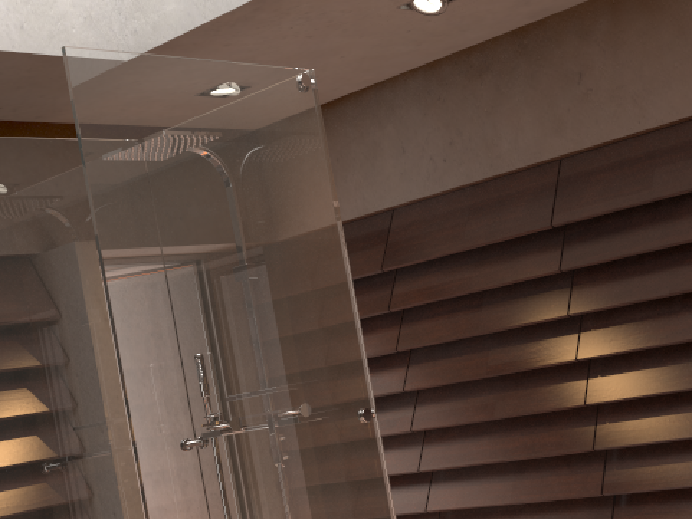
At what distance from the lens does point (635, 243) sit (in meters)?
5.02

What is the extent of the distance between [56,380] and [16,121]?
176 centimetres

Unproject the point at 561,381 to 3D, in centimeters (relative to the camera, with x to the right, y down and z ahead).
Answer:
(92, 52, 535)

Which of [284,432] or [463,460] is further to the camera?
[463,460]

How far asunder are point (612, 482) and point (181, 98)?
8.35 feet

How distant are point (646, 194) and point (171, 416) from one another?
7.74ft

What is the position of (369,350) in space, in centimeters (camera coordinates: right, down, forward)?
(11, 43, 605)

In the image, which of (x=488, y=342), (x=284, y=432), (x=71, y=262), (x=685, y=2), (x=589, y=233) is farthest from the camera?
(x=488, y=342)

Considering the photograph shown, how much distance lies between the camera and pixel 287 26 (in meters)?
4.62

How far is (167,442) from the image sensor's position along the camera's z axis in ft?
11.1

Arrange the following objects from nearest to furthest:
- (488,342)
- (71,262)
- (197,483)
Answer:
(197,483) < (71,262) < (488,342)

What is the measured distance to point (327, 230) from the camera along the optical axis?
3.96 meters

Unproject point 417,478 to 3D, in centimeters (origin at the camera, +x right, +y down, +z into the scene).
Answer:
(34, 103, 597)

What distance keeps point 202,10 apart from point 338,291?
1.15 meters

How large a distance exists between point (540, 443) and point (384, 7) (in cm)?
199

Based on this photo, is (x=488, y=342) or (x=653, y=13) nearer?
(x=653, y=13)

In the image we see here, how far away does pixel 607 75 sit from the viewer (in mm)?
5144

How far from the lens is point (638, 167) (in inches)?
200

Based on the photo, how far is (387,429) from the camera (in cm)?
599

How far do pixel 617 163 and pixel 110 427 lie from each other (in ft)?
7.47

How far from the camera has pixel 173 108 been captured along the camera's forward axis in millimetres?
3628

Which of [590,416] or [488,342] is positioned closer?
[590,416]

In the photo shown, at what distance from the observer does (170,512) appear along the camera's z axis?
3342mm
